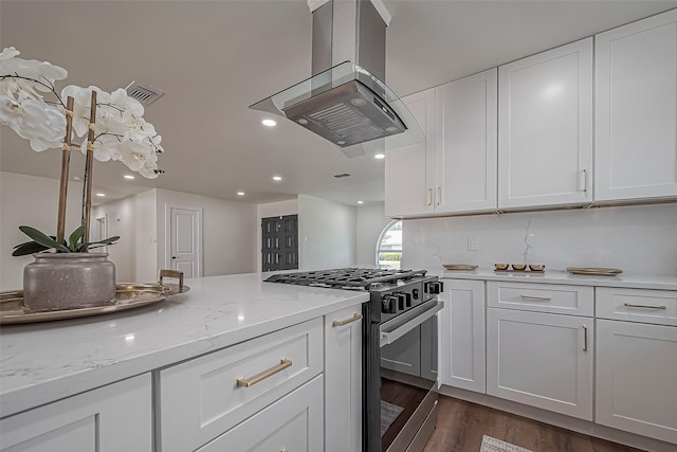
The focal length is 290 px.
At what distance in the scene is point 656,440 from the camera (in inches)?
59.0

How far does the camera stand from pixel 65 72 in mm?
667

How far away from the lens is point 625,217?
192cm

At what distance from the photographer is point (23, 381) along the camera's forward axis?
0.39 meters

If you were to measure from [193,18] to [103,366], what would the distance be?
6.07ft

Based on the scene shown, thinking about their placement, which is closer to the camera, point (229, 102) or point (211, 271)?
point (229, 102)

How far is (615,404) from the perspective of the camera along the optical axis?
1.54m

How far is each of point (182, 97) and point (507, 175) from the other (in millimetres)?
2638

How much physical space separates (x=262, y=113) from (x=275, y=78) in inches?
23.8

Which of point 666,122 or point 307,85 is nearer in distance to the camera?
point 307,85

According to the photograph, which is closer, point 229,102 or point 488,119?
point 488,119

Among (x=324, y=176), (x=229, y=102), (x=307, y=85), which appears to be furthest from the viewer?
(x=324, y=176)

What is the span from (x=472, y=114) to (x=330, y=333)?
6.60ft

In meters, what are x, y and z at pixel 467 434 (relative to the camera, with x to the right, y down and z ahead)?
(0.75, 1.22, 1.69)

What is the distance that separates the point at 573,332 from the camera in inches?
64.6

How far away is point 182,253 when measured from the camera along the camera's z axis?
6.48 meters

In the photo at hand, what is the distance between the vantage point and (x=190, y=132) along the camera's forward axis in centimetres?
312

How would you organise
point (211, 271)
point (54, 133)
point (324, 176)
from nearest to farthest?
point (54, 133), point (324, 176), point (211, 271)

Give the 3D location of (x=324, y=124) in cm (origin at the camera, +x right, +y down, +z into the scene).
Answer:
(-8, -57, 161)

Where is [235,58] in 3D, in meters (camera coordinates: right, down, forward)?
(-0.70, -1.13, 1.96)

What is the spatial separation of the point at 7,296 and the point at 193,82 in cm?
189

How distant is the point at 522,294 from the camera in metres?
1.79

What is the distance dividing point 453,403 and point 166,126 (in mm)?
3518
